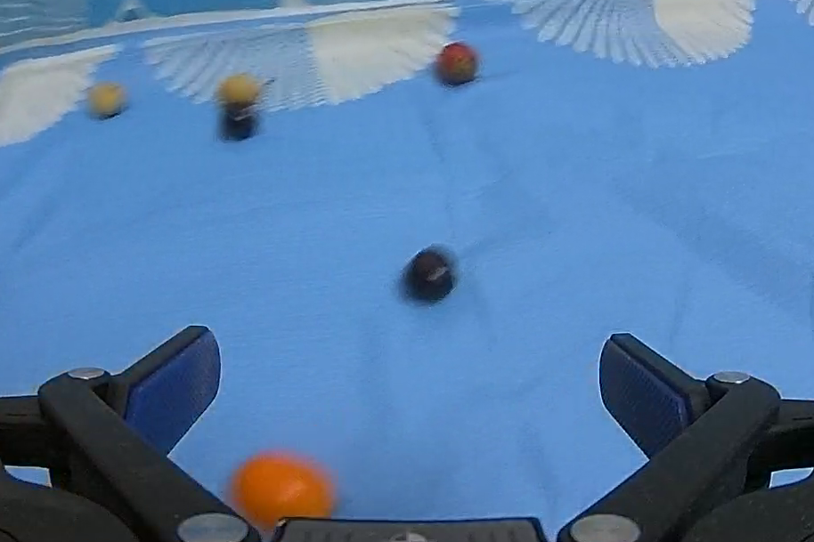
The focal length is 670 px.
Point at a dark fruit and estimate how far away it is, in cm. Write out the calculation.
Position in the image: (429, 272)
Edge pixels: (429, 246), (429, 303)
Apparent span = 303 - 246 = 57 px
True span ≈ 2.9 cm
Depth = focal length · true span / apparent span = 670 · 2.9 / 57 = 34.1 cm
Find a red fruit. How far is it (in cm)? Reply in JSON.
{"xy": [455, 62], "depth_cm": 47.8}
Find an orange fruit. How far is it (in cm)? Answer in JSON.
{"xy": [283, 488], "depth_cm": 23.4}
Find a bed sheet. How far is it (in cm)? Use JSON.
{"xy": [683, 227], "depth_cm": 37.1}
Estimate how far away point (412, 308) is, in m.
0.335
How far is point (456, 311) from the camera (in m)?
0.333
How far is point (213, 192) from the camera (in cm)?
40.2
